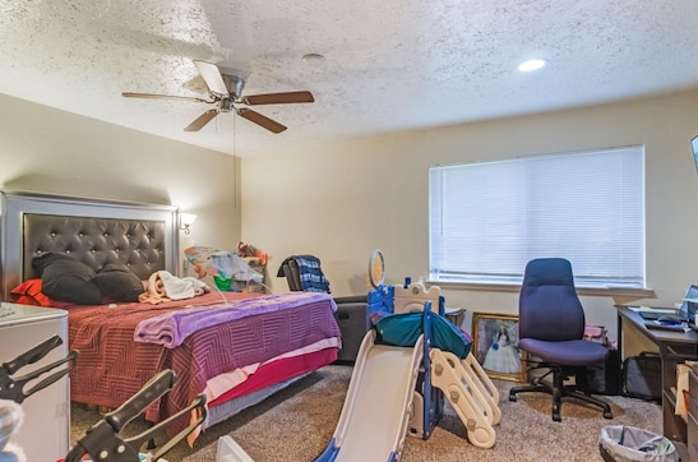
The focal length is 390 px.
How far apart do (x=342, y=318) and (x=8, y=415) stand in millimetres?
3400

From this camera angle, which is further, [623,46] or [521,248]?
[521,248]

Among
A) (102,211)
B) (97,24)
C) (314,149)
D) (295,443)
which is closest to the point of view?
(97,24)

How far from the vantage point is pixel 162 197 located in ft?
13.9

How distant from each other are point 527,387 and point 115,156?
13.8 ft

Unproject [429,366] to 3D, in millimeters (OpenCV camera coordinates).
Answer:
(518, 881, 2605)

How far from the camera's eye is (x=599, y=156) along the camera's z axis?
3505mm

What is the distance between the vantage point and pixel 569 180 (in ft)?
11.9

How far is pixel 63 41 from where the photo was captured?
223cm

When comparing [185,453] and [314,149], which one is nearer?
[185,453]

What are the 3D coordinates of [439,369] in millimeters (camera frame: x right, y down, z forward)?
(587, 902, 2620)

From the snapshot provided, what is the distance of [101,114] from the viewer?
137 inches

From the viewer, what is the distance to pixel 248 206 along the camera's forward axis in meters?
5.32

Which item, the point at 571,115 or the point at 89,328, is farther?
the point at 571,115

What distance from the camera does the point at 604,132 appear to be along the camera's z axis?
3.48m

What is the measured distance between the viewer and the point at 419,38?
2276mm

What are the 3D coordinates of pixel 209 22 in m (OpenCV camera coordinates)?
(-0.75, -1.12, 2.07)

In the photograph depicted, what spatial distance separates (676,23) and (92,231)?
4429 mm

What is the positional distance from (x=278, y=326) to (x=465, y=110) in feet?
8.14

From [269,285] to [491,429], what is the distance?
345 cm

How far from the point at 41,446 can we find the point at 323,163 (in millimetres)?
3956

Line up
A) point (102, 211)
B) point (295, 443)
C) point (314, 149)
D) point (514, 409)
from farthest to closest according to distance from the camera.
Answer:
point (314, 149), point (102, 211), point (514, 409), point (295, 443)

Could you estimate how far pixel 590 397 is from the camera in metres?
2.97
